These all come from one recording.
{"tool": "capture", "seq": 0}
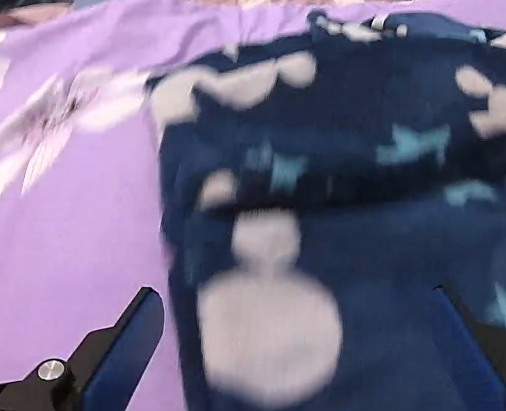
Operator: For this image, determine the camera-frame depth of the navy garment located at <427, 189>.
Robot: approximately 0.196 metres
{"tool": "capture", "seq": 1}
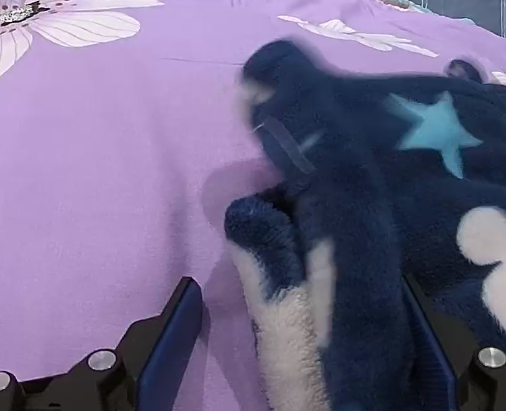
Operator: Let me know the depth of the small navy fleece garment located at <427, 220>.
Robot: approximately 0.123 metres
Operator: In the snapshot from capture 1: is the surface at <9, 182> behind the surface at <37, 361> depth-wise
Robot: yes
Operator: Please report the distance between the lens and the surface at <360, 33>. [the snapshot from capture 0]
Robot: approximately 0.315 metres
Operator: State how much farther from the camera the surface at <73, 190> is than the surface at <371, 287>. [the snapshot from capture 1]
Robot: approximately 0.040 metres
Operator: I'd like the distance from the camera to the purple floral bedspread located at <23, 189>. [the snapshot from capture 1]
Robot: approximately 0.131 metres
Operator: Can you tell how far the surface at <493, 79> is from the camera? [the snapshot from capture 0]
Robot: approximately 0.237 metres
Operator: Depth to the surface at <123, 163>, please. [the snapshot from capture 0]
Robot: approximately 0.270 metres
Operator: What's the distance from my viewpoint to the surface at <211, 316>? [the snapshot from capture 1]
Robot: approximately 0.117 metres
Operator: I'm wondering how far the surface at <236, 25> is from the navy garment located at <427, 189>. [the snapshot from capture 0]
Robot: approximately 0.540 metres
